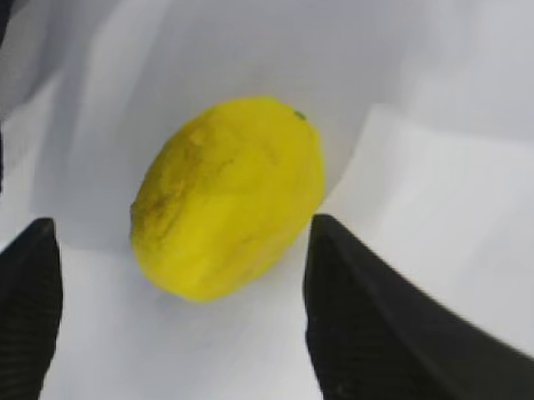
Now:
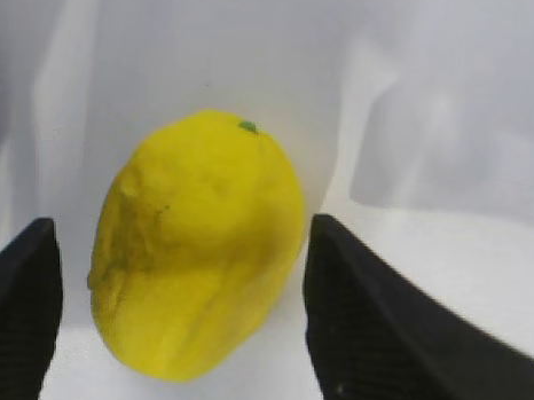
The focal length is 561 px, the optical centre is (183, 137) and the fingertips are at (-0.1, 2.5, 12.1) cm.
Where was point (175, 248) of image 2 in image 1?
[229, 194]
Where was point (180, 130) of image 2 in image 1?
[249, 105]
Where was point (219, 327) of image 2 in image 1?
[245, 264]
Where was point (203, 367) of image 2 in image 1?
[218, 294]
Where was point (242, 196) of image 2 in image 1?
[290, 166]
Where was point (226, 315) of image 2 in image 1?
[253, 256]
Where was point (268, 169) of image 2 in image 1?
[312, 150]
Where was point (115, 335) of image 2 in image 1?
[158, 254]
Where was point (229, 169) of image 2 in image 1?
[285, 143]
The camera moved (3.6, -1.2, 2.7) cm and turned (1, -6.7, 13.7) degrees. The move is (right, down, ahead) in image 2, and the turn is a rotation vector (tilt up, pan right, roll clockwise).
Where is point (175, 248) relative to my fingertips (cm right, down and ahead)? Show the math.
In image 1: (229, 194)
Lens distortion: small
Without the rotation = (229, 194) rotated by (-1, 6.7, -13.7) degrees = (309, 184)
Disparity in x = 309 − 175 = 134 px
Pixels from centre = 309 − 183 = 126 px
Depth = (focal length × move right − pixels from centre × move ahead) ÷ disparity = (561 × 3.6 − 126 × 2.7) ÷ 134 = (2019.6 − 340.2) ÷ 134 = 1679.4 ÷ 134 = 12.5 cm
Right of the camera = (x − centre x) × depth ÷ focal length = (175 − 183) × 12.5 ÷ 561 = -0.2 cm
Down from the camera = (y − centre y) × depth ÷ focal length = (248 − 137) × 12.5 ÷ 561 = 2.5 cm
From the fingertips = (right, down, depth) − fingertips = (-0.2, 2.5, 12.5) − (-0.1, 2.5, 12.1) = (-0.1, 0.0, 0.4) cm
Between the fingers? yes
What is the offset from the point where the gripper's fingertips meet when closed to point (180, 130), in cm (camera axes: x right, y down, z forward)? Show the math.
In image 1: (249, 105)
Lens distortion: small
Without the rotation = (249, 105) rotated by (-1, 6.7, -13.7) degrees = (307, 91)
Disparity in x = 307 − 180 = 127 px
Pixels from centre = 307 − 183 = 124 px
Depth = (focal length × move right − pixels from centre × move ahead) ÷ disparity = (561 × 3.6 − 124 × 2.7) ÷ 127 = (2019.6 − 334.8) ÷ 127 = 1684.8 ÷ 127 = 13.3 cm
Right of the camera = (x − centre x) × depth ÷ focal length = (180 − 183) × 13.3 ÷ 561 = -0.1 cm
Down from the camera = (y − centre y) × depth ÷ focal length = (130 − 137) × 13.3 ÷ 561 = -0.2 cm
From the fingertips = (right, down, depth) − fingertips = (-0.1, -0.2, 13.3) − (-0.1, 2.5, 12.1) = (0.0, -2.7, 1.2) cm
Between the fingers? no
